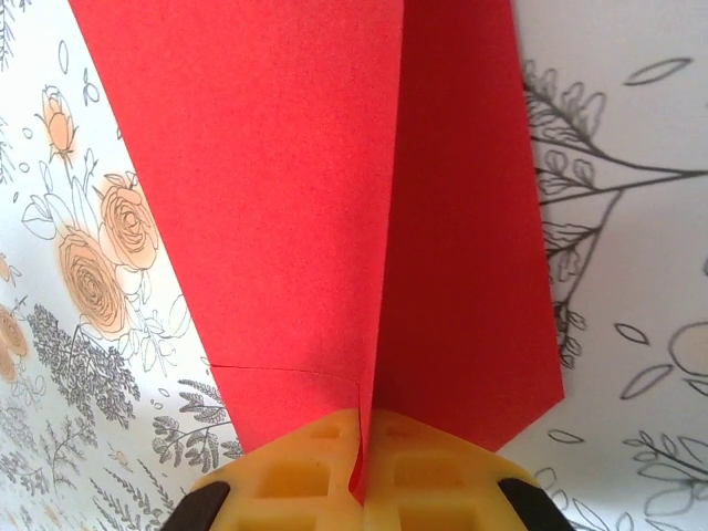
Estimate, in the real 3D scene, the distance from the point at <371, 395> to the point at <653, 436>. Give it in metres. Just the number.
0.051

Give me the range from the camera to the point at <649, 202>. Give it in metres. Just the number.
0.059

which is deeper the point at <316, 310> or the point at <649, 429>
point at <316, 310>

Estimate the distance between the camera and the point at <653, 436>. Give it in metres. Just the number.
0.069

